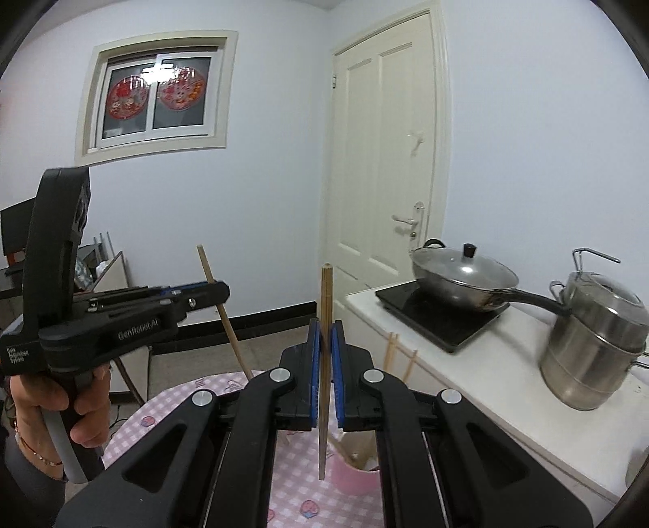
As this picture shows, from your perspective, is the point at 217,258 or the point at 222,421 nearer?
the point at 222,421

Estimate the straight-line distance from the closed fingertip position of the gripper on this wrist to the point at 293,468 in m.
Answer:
0.324

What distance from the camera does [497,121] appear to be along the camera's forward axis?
0.597 metres

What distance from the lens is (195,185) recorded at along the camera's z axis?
1307 mm

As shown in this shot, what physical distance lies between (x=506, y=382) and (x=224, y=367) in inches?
57.18

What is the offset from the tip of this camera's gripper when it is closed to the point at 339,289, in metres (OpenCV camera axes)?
(0.108, 0.126, 1.543)

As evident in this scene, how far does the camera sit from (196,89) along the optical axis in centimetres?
114.6

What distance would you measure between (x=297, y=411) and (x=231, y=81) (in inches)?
67.03

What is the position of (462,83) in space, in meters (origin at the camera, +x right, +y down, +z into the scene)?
(0.532, -0.692, 0.658)

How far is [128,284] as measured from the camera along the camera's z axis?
1258 mm

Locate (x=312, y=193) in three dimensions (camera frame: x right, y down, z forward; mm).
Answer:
(-76, -489, 1663)

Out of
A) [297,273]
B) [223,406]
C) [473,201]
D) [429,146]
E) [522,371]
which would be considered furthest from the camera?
[297,273]

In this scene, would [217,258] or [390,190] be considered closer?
[390,190]

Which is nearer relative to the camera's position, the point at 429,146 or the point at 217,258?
the point at 429,146

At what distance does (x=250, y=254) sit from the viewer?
1.611 m

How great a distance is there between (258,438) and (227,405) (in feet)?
0.072

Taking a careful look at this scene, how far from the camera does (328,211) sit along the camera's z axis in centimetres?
166.2

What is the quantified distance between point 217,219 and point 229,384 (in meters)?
1.209

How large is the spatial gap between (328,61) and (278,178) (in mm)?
972

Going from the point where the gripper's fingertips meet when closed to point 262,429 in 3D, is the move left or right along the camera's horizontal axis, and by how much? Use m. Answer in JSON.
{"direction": "left", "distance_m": 0.017}

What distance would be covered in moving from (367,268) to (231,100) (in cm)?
130.8

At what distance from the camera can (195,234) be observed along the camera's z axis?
1.400 meters

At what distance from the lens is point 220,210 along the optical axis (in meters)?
1.429

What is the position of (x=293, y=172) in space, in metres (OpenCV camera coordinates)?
(-0.195, -0.604, 1.556)

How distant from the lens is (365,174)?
50.31 inches

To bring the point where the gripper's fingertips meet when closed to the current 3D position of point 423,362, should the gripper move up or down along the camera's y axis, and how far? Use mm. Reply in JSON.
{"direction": "down", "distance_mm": 163}

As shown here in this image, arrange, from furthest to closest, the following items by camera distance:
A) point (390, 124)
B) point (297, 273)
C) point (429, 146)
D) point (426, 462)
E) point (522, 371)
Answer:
point (297, 273) > point (390, 124) > point (429, 146) > point (522, 371) > point (426, 462)
